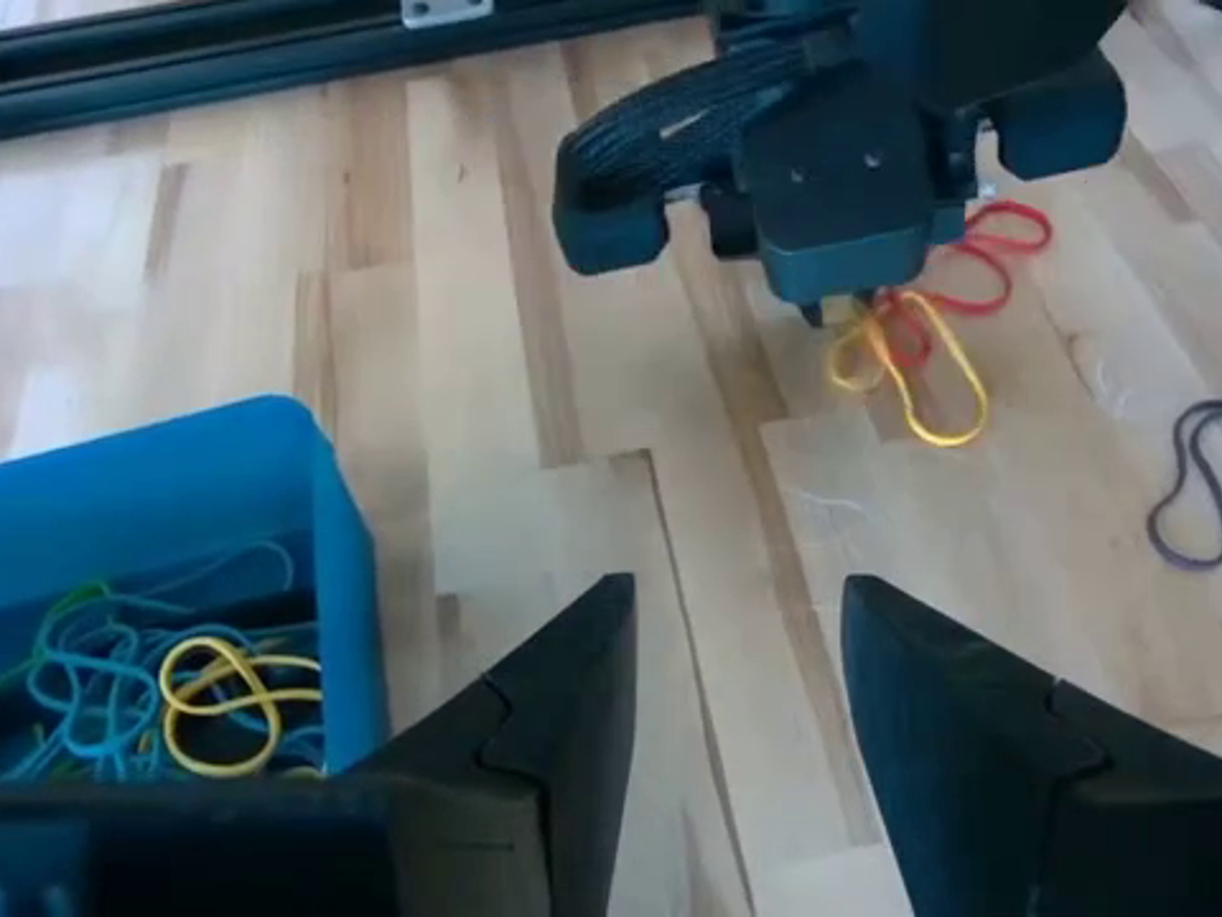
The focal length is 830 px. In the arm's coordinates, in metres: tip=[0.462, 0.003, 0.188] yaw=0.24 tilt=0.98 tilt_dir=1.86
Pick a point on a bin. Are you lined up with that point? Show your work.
Bin: at (100, 510)
Going straight down, the gripper lands at: (749, 863)
Offset right in the picture ~ -0.217 m
Offset up in the picture ~ 0.106 m
Picture right, in the arm's axes = (cos(yaw), sin(yaw)) = (cos(0.24), sin(0.24)) = (0.971, 0.238)
Picture up, in the arm's axes = (-sin(yaw), cos(yaw)) = (-0.238, 0.971)
Move = offset right * picture right + offset up * picture up = -0.217 * (0.971, 0.238) + 0.106 * (-0.238, 0.971) = (-0.236, 0.051) m
Goal = tip + move = (0.462, 0.003) + (-0.236, 0.051) = (0.226, 0.054) m
Length of the move = sqrt((-0.236)**2 + 0.051**2) = 0.241 m
Lined up (within 0.02 m)? 0.241 >= 0.02, so no
